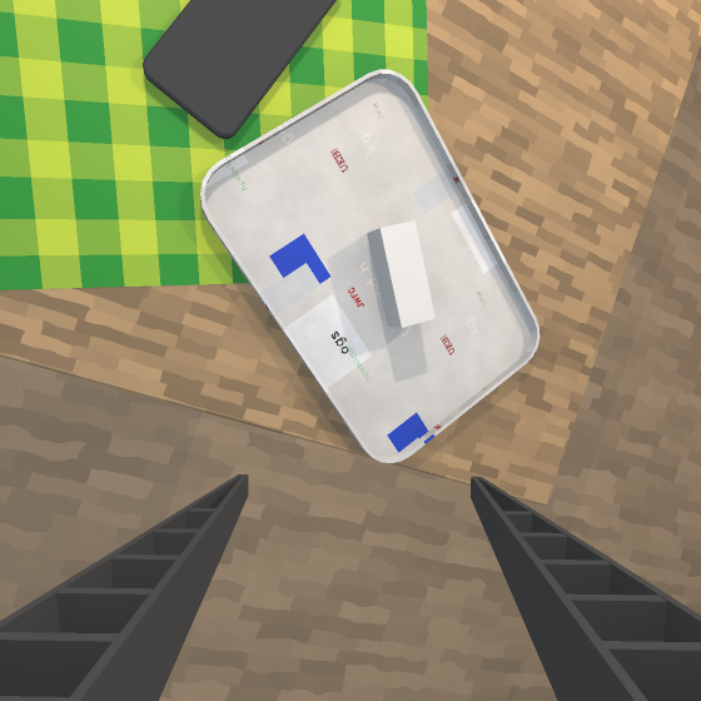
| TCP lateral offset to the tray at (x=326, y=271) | left: 1.1 inches |
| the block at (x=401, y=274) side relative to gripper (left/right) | right |
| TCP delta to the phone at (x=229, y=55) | left: 3.7 inches, then up: 8.7 inches, then forward: 9.7 inches |
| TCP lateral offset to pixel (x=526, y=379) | right: 6.3 inches |
